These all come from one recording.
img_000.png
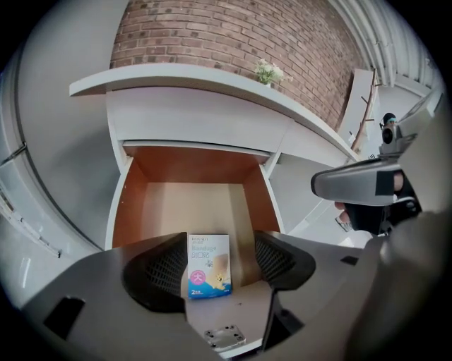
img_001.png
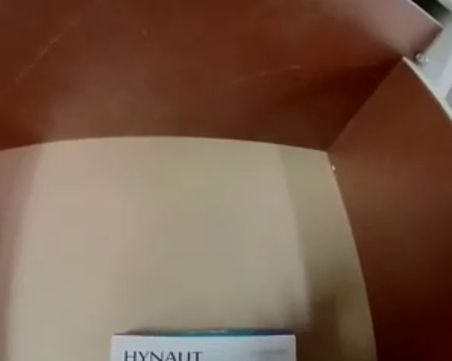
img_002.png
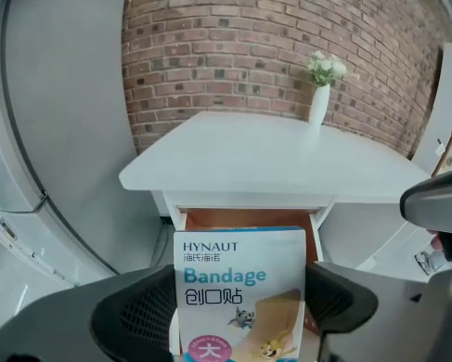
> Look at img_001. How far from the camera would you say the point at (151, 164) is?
I'd estimate 155 mm.
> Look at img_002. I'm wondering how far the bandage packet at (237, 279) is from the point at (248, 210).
Around 204 mm, point to point.
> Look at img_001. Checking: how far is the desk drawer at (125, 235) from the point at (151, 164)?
My estimate is 53 mm.
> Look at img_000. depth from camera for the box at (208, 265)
Looks like 181 mm.
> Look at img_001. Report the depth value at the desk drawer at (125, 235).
123 mm.
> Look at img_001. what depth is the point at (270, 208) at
Close to 149 mm.
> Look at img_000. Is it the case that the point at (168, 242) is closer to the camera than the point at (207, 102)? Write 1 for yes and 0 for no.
1
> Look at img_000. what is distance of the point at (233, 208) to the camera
About 278 mm.
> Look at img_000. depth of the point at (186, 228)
Close to 224 mm.
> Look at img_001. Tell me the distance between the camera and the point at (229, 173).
The point at (229, 173) sits about 160 mm away.
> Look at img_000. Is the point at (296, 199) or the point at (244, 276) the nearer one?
The point at (244, 276) is closest.
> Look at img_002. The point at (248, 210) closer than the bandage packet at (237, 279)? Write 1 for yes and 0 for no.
0
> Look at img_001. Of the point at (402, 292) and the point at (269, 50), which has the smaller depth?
Pretty sure it's the point at (402, 292).
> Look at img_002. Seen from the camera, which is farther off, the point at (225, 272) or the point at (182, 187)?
I'd go with the point at (182, 187).
